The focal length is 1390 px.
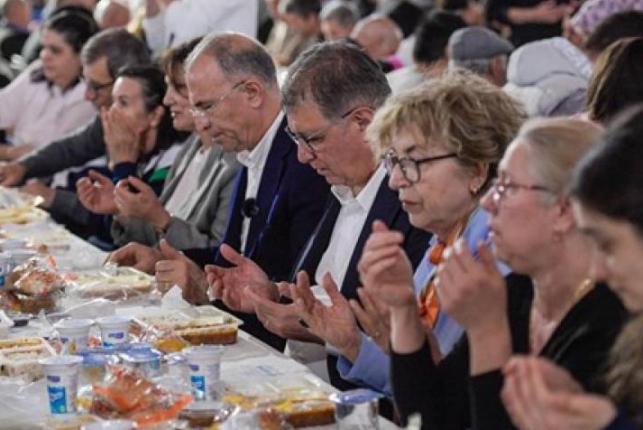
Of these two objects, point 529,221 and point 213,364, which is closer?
point 529,221

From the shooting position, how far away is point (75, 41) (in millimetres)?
6812

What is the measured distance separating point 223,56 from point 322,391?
167cm

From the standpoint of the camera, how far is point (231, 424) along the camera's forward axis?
7.37ft

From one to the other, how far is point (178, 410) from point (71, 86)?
4758 mm

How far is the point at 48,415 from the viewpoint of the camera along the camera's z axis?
256 centimetres

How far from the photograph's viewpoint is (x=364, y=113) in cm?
345

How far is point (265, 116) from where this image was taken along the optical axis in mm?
4073

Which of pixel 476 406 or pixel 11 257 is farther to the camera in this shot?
pixel 11 257

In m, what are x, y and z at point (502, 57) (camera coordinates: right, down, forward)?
(0.77, -0.66, 5.86)

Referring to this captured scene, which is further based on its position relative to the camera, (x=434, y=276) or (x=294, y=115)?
(x=294, y=115)

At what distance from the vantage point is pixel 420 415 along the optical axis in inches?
94.1

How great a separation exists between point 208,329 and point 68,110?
160 inches

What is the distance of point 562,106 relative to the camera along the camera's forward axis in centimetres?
527

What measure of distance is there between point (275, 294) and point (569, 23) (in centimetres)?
374

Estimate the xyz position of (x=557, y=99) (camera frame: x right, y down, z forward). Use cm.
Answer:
(89, -44, 525)

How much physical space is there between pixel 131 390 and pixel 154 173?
278 centimetres

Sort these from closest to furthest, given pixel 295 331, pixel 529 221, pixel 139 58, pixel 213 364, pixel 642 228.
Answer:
pixel 642 228 < pixel 529 221 < pixel 213 364 < pixel 295 331 < pixel 139 58

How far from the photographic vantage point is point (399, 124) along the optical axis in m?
2.76

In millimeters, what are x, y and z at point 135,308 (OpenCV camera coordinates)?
(-469, 236, 3520)

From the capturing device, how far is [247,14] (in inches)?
261

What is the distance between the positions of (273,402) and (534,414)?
72 centimetres

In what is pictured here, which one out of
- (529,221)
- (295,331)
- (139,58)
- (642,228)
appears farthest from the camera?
(139,58)
